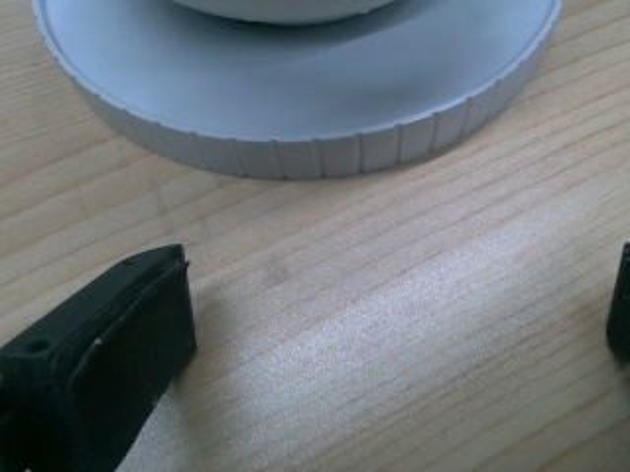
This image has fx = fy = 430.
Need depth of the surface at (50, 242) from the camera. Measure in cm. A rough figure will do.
12 cm
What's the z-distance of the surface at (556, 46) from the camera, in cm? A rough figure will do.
13 cm
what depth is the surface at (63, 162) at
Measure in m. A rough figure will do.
0.13 m
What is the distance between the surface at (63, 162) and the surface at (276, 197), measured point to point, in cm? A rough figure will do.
6 cm
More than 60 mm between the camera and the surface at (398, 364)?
yep
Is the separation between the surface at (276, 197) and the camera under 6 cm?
nope
